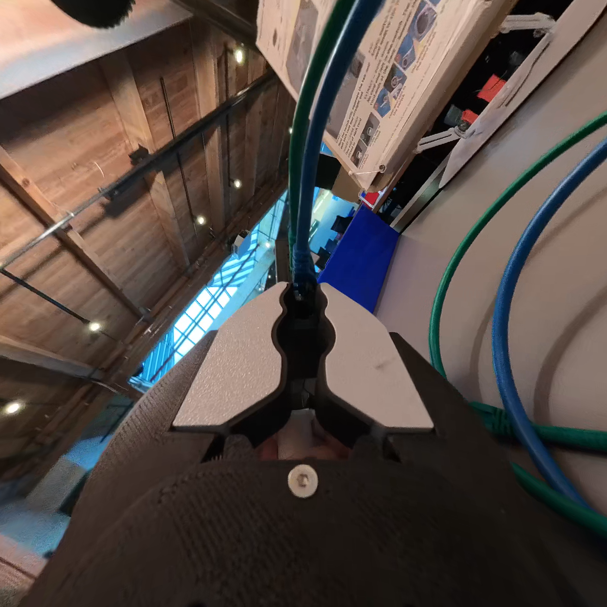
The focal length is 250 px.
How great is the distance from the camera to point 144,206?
3.698m

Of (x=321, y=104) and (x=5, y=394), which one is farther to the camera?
(x=5, y=394)

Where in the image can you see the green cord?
(297,131)

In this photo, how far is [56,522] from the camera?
3.680 m

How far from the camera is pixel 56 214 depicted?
236.6 cm

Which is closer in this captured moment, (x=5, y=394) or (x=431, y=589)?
(x=431, y=589)

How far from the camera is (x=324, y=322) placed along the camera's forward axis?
0.334 feet

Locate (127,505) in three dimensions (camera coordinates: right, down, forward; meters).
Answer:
(-0.034, 0.039, 0.049)

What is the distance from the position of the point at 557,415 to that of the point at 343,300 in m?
0.094

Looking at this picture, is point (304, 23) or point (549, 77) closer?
point (549, 77)

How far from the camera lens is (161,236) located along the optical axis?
4389 millimetres

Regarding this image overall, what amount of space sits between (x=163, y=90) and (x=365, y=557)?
4.201 m

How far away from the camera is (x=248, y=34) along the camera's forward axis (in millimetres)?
727

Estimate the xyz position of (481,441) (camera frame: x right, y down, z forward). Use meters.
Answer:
(0.042, 0.033, 0.061)

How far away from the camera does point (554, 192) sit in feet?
0.401

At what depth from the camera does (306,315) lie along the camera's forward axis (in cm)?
13.6

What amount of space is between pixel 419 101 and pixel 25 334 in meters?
4.483

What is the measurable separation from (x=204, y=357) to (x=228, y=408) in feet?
0.074

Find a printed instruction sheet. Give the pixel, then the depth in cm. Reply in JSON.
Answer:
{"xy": [371, 85], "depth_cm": 36.9}

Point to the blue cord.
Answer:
(304,266)
